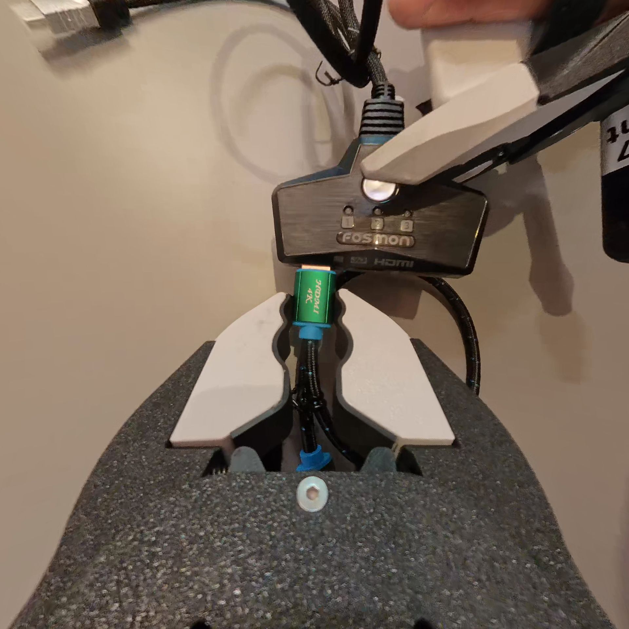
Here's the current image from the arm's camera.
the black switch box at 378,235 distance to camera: 12cm
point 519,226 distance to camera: 19cm
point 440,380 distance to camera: 8cm
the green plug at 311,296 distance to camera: 12cm
